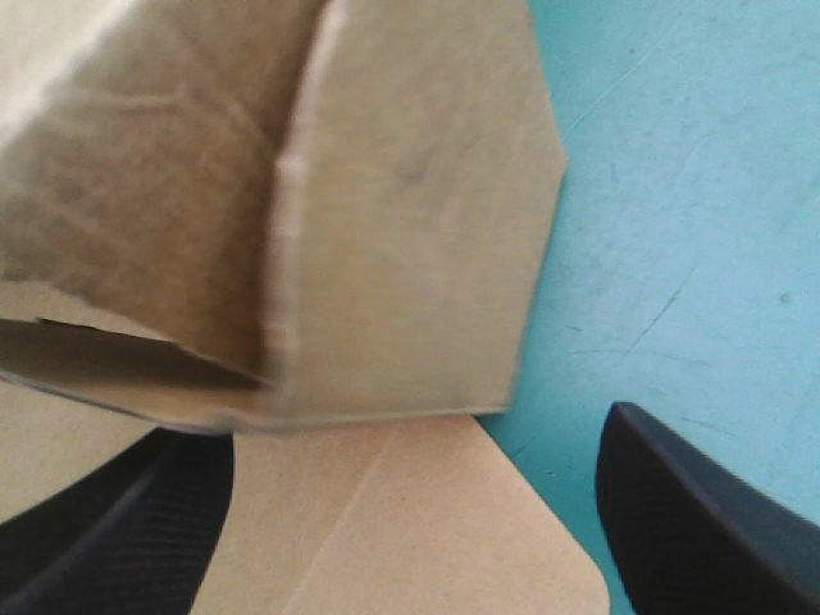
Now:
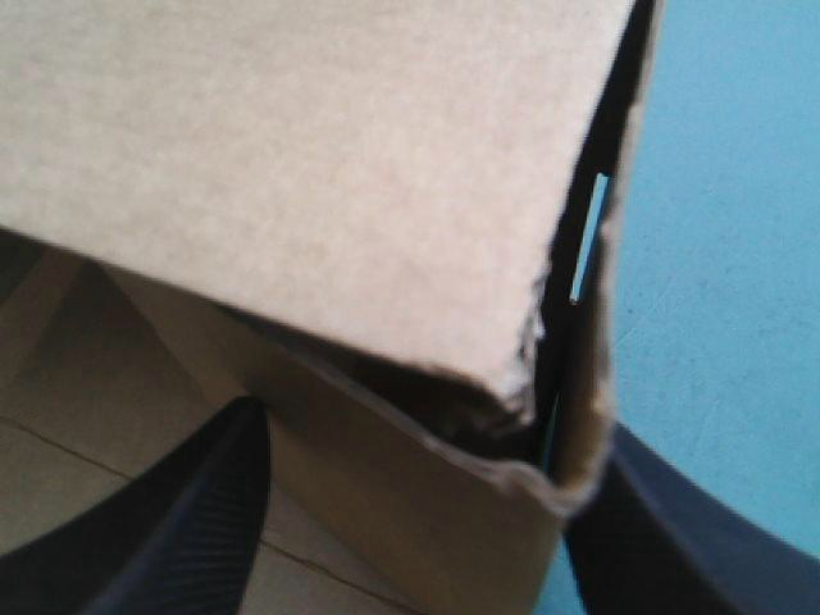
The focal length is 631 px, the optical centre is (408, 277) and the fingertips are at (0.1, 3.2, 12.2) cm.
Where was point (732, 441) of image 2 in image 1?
[714, 175]
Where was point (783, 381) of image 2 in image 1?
[779, 116]
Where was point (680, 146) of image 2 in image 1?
out of view
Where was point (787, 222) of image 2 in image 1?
out of view
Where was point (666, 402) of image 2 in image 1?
[654, 140]
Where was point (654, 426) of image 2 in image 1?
[637, 163]
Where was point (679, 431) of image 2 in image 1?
[662, 166]
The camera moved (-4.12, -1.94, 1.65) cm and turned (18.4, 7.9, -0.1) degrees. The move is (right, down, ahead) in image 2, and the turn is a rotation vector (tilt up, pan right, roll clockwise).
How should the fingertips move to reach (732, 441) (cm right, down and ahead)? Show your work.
In image 1: (714, 175)
Lens distortion: small
Without the rotation = (714, 175) rotated by (-18.4, -7.9, 0.1) degrees = (612, 380)
Parallax in x = 612 − 732 = -120 px
Pixels from centre = 612 − 408 = 204 px
Depth = (focal length × move right − pixels from centre × move ahead) / parallax = (631 × (-4.12) − 204 × 1.65) / (-120) = (-2599.72 − 336.6) / (-120) = -2936.32 / (-120) = 24.5 cm
Right of the camera ≈ 12.4 cm
Down from the camera ≈ 6.3 cm
Offset = (right, down, depth) − fingertips = (12.4, 6.3, 24.5) − (0.1, 3.2, 12.2) = (12.3, 3.1, 12.3) cm
Would the fingertips close on that exact spot? no
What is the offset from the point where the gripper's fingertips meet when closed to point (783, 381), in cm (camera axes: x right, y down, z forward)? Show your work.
In image 1: (779, 116)
Lens distortion: small
Without the rotation = (779, 116) rotated by (-18.4, -7.9, 0.1) degrees = (662, 327)
Parallax in x = 662 − 783 = -121 px
Pixels from centre = 662 − 408 = 254 px
Depth = (focal length × move right − pixels from centre × move ahead) / parallax = (631 × (-4.12) − 254 × 1.65) / (-121) = (-2599.72 − 419.1) / (-121) = -3018.82 / (-121) = 24.9 cm
Right of the camera ≈ 14.6 cm
Down from the camera ≈ 4.1 cm
Offset = (right, down, depth) − fingertips = (14.6, 4.1, 24.9) − (0.1, 3.2, 12.2) = (14.5, 0.9, 12.7) cm
Would the fingertips close on that exact spot? no
